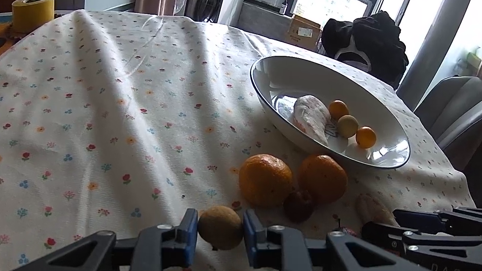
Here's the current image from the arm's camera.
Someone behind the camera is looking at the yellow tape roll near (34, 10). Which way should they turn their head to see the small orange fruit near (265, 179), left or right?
right
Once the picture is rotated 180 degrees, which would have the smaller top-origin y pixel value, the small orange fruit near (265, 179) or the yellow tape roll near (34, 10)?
the small orange fruit
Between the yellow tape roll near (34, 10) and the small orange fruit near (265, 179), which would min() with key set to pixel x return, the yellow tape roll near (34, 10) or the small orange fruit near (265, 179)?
the yellow tape roll
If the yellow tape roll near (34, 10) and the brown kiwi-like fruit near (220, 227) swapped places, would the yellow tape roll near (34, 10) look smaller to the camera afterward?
no
